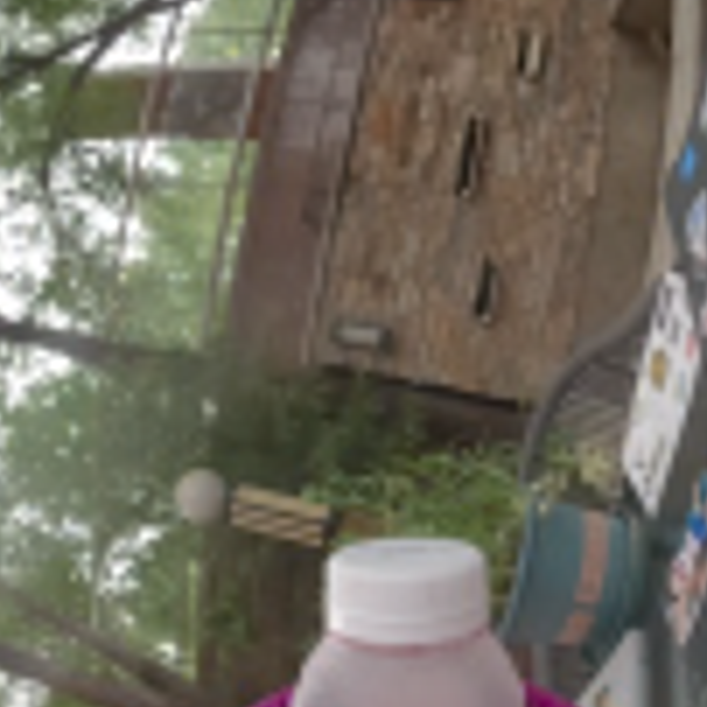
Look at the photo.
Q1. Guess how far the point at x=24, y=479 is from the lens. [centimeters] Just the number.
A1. 312

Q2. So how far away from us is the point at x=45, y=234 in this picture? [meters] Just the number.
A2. 3.52

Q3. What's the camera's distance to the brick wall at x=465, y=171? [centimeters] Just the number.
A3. 316

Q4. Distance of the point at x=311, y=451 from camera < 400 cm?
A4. Yes.

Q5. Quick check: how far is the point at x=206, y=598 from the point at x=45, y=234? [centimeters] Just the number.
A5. 245

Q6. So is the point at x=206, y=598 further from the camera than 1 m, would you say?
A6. Yes.

